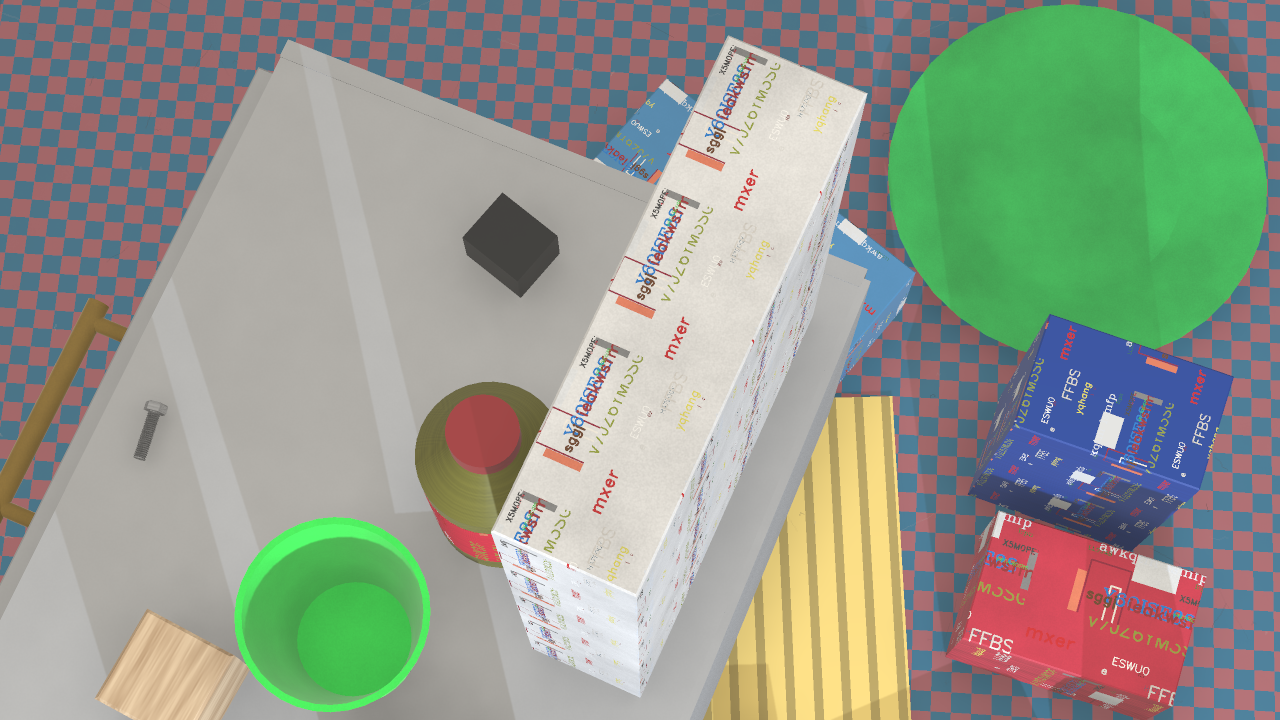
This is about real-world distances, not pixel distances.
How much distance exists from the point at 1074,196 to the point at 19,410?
2.079 ft

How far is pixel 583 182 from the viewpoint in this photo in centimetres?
107.8

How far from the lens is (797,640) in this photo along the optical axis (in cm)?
128.1

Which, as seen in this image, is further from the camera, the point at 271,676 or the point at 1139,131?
the point at 1139,131

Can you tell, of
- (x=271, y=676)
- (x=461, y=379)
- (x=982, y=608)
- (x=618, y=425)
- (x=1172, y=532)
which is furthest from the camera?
(x=1172, y=532)

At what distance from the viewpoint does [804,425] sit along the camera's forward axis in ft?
3.434

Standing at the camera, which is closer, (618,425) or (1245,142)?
(618,425)

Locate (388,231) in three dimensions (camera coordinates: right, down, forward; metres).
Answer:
(-0.119, -0.061, 1.072)

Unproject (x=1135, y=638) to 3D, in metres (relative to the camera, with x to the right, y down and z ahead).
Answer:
(0.265, 0.149, 1.210)

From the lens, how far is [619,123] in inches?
53.75

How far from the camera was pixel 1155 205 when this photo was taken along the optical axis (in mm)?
1346

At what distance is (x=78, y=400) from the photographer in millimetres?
1321

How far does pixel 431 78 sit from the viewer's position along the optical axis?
1373 mm

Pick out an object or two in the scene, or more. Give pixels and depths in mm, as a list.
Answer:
- plate [1077,177]: 1351 mm

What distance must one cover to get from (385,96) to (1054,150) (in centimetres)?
45.6

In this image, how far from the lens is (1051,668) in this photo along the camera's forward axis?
1.209 meters

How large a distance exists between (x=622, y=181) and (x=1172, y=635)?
0.396 m

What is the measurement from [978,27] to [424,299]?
1.508 feet
